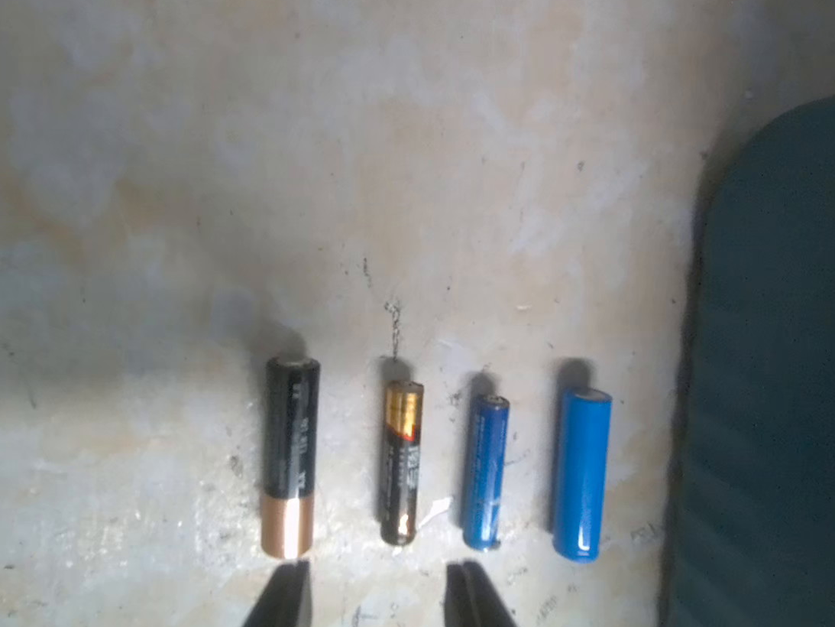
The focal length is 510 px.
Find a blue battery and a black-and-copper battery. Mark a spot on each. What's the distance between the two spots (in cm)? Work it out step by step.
Blue battery: pixel (585, 404), depth ≈ 15.1 cm
Black-and-copper battery: pixel (402, 394), depth ≈ 13.9 cm
Difference across the image ≈ 5.4 cm
Depth difference = 15.1 - 13.9 = 1.2 cm
Total distance = sqrt(difference across the image^2 + depth difference^2) = sqrt(5.4^2 + 1.2^2) = 5.5 cm
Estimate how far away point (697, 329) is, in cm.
16.3
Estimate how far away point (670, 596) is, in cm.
17.4
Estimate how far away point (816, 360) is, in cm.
12.1
